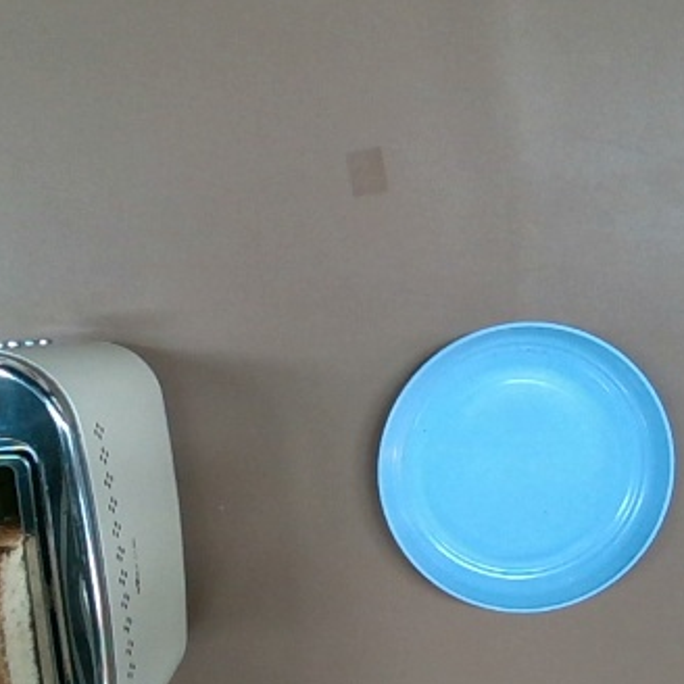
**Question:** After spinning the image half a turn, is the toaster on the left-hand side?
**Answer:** no

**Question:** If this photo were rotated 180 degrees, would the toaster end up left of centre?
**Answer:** no

